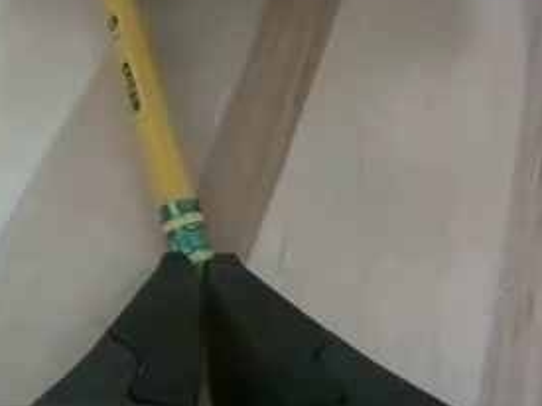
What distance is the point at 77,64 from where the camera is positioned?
0.10 metres

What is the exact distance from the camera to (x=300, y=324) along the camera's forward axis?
0.08 meters

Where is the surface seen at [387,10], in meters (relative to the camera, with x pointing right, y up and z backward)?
(0.020, 0.035, -0.121)

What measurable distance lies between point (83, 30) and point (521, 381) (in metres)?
0.09

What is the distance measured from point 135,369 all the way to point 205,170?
4.1 centimetres

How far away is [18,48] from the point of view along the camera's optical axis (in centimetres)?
10.0

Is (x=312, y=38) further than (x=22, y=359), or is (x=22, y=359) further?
(x=312, y=38)

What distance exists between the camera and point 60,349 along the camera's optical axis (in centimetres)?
8.0

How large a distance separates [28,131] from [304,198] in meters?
0.04

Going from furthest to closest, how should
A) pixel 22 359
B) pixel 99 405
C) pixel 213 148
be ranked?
1. pixel 213 148
2. pixel 22 359
3. pixel 99 405

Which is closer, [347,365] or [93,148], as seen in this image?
[347,365]

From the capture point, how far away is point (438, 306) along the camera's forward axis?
0.329ft

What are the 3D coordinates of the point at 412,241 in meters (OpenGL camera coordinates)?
(0.021, -0.006, -0.103)

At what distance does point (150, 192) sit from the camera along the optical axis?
9.2 centimetres

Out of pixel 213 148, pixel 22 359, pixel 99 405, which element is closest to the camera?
pixel 99 405

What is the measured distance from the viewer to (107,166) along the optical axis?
0.312 feet

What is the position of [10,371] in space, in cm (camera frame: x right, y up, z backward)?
(-3.3, -2.2, -7.8)

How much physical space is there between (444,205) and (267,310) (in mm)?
38

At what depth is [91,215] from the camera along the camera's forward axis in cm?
9.0

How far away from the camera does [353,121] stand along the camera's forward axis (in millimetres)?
109

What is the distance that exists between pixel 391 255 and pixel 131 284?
4.0cm

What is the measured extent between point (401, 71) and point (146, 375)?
7.4 centimetres

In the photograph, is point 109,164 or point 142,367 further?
point 109,164
